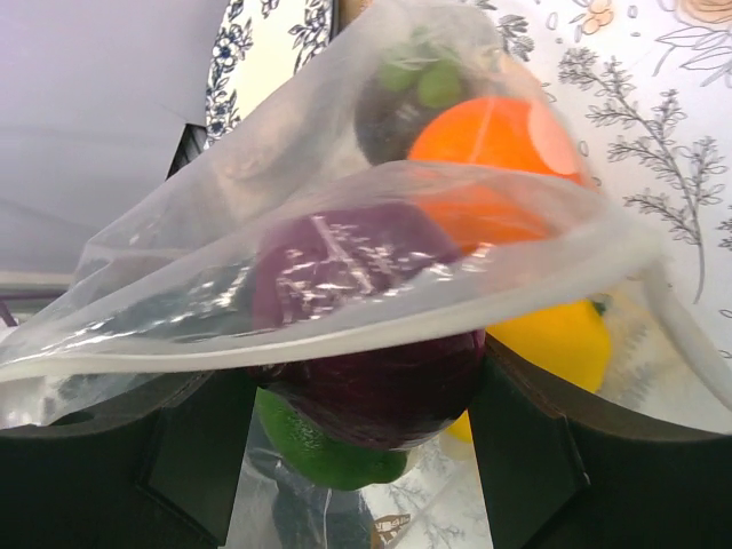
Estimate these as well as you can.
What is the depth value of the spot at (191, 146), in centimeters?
Approx. 57.2 cm

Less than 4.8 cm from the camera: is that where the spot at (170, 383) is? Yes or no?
No

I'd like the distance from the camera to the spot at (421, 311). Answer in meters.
Approx. 0.091 m

